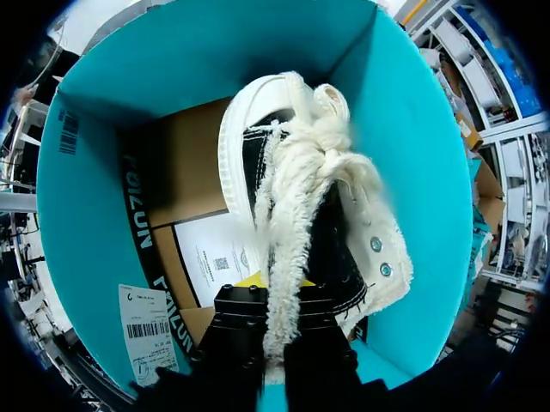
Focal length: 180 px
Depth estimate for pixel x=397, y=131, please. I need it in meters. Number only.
0.113

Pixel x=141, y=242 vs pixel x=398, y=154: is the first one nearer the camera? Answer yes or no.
No

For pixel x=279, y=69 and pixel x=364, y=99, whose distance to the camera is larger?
pixel x=279, y=69

